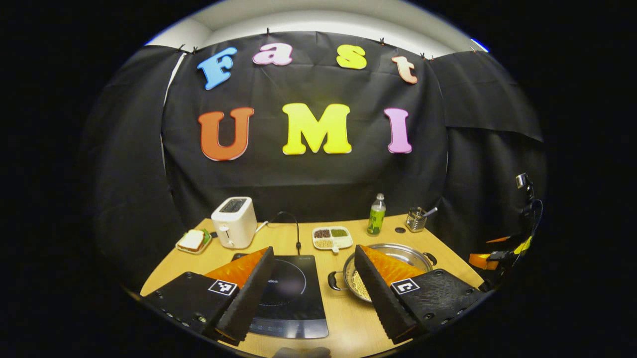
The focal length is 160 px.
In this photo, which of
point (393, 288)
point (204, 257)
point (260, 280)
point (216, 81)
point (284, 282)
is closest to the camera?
point (393, 288)

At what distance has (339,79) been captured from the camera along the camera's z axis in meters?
0.66

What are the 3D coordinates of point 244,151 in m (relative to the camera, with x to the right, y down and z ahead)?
(-0.344, -0.157, 0.681)

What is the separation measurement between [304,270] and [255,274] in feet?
1.12

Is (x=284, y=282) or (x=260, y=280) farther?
(x=284, y=282)

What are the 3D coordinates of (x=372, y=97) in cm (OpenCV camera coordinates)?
(29.9, -51.0, 70.3)

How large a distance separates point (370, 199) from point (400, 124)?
19.93 inches

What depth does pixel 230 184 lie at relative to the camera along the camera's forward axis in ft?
2.27

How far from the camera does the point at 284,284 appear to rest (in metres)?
0.31

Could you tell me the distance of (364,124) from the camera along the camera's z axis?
738 millimetres

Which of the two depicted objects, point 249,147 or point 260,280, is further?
point 249,147

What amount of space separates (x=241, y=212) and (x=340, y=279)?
40.1 cm

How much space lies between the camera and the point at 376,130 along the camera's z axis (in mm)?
744

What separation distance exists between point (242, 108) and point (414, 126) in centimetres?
94.5

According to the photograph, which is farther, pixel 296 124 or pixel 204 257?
pixel 296 124

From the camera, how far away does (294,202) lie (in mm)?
757

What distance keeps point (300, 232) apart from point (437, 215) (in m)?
0.95

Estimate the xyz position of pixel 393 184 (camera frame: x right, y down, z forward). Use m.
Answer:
(0.433, 0.023, 0.821)

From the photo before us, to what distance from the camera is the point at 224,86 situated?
22.45 inches

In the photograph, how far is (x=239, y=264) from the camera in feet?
0.33

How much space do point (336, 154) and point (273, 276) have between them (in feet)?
2.06

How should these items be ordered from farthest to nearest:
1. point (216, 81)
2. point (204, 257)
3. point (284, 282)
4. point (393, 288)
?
point (216, 81), point (204, 257), point (284, 282), point (393, 288)

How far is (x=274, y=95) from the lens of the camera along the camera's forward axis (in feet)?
2.09
